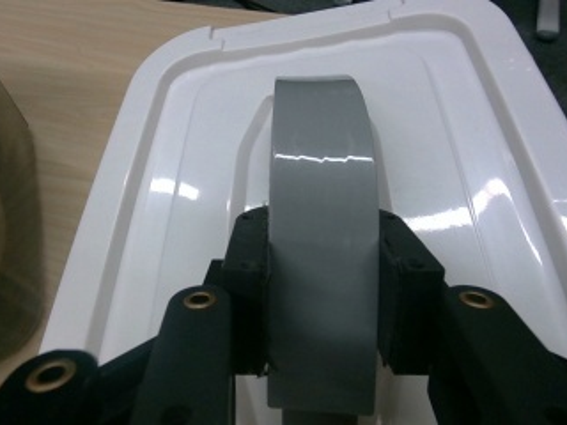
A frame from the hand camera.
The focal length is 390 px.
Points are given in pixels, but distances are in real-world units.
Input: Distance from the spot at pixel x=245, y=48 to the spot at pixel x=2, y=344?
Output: 0.19 metres
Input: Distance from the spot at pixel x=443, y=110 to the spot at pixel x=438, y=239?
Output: 0.06 metres
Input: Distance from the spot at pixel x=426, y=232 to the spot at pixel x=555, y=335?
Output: 0.04 metres
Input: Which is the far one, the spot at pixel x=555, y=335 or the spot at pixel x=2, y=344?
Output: the spot at pixel x=2, y=344
